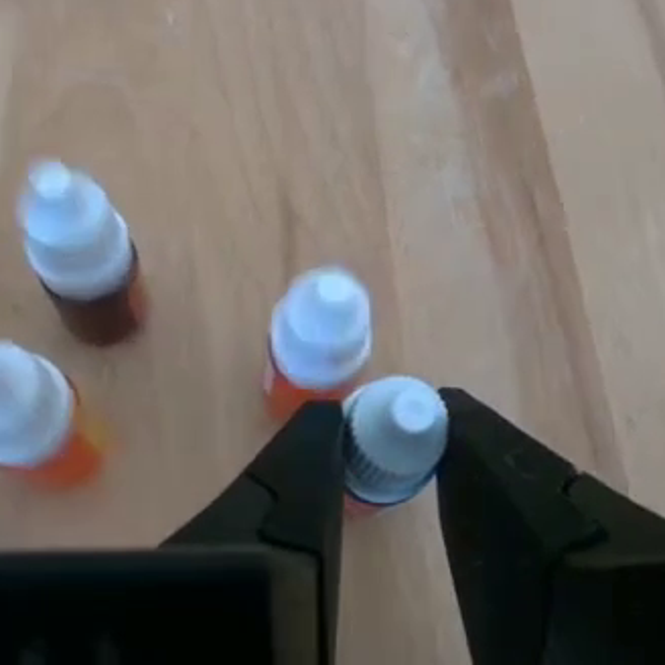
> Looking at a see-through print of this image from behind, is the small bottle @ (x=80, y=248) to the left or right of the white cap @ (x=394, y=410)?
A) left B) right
B
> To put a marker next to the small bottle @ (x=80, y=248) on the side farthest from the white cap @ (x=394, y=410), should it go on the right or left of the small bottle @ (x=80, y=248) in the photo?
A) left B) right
A
